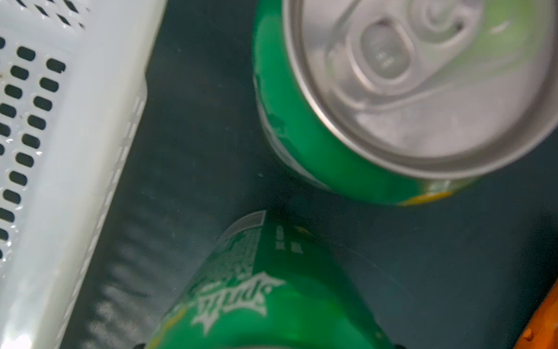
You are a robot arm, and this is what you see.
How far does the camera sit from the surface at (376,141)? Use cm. around 6.3 cm
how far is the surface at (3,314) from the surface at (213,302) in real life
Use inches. around 1.8 in
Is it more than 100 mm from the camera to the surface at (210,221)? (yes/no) yes
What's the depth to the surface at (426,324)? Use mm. around 180 mm
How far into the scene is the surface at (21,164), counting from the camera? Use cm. around 15.7 cm
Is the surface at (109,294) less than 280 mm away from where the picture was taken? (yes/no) yes
